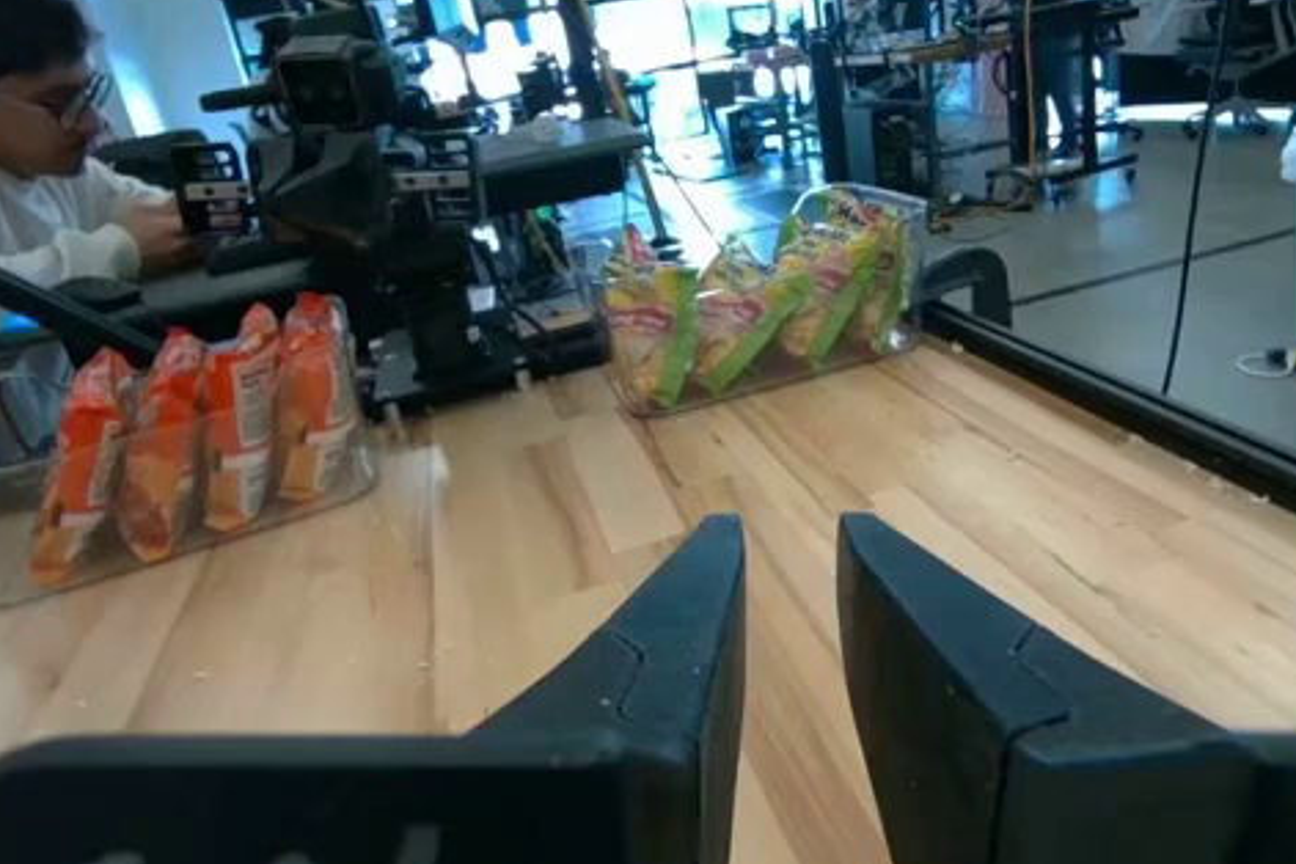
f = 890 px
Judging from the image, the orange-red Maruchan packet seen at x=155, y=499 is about 15.1 cm long.
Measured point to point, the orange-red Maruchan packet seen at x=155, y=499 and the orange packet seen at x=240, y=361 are 9.8 cm apart.
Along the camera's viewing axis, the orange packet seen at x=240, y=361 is 55.5 cm out.
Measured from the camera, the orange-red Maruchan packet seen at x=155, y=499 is 54.3 cm away.
